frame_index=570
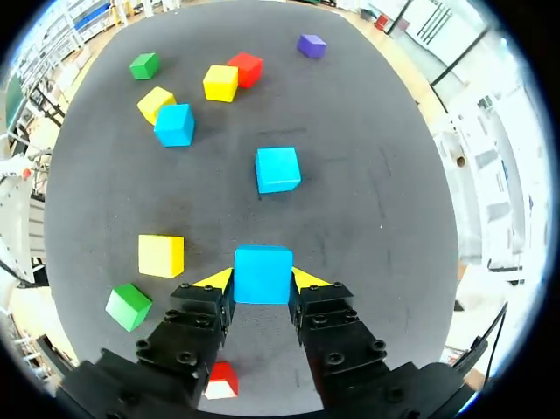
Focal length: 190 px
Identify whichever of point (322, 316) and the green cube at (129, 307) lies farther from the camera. green cube at (129, 307)
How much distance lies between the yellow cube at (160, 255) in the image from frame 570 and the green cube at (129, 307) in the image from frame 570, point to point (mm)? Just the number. 60
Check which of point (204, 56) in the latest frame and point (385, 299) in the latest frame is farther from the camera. point (204, 56) in the latest frame
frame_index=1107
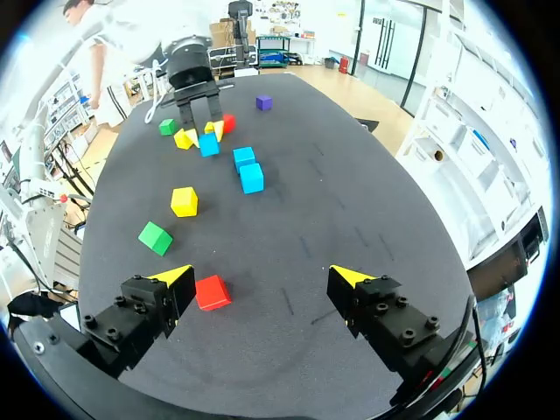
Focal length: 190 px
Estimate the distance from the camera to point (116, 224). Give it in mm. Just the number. 238
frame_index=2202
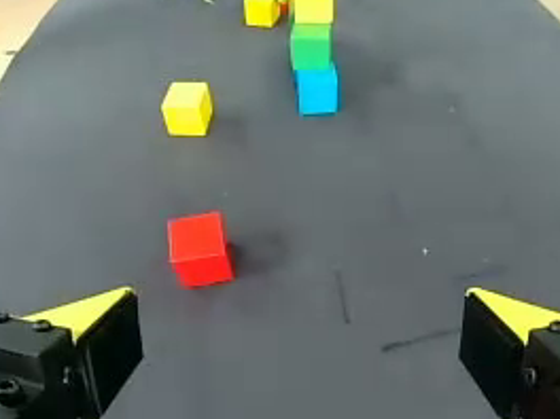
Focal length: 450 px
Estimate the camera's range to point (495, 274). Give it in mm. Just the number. 251
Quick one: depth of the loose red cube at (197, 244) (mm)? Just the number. 245
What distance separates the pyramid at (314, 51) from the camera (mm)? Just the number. 326
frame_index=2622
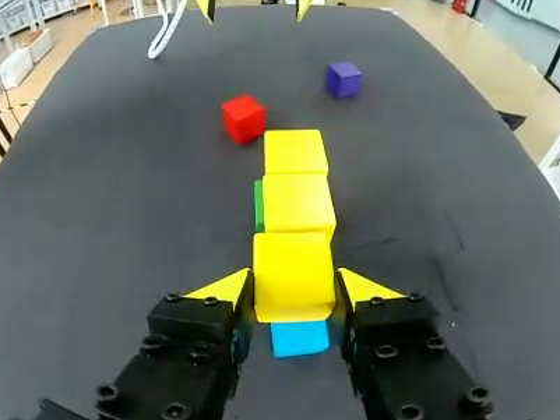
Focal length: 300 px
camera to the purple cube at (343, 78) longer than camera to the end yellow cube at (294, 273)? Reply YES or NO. YES.
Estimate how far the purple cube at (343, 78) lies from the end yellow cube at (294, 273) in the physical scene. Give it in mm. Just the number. 258
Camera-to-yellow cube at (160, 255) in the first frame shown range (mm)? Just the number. 113
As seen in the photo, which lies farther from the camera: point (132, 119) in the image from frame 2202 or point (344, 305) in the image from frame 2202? point (132, 119) in the image from frame 2202
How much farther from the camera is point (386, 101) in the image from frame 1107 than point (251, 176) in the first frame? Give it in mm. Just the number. 2405
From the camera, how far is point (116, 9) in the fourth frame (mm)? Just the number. 2612
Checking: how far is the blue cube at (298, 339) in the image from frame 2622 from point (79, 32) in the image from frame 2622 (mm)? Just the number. 3708
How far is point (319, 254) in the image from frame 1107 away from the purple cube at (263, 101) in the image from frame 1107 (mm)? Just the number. 378
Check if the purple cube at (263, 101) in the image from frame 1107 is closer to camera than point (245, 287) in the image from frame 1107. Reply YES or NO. NO.
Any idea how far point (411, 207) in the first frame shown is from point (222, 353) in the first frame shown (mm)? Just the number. 272
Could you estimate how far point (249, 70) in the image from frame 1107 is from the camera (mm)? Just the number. 2060
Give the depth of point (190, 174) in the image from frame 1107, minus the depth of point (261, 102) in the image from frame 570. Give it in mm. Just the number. 116
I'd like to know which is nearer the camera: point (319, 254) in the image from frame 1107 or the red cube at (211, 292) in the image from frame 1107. red cube at (211, 292) in the image from frame 1107
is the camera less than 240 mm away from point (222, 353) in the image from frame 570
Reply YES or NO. YES.
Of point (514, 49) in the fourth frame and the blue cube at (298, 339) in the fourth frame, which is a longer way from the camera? point (514, 49) in the fourth frame
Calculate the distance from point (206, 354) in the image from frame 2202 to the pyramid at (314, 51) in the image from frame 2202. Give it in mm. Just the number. 229
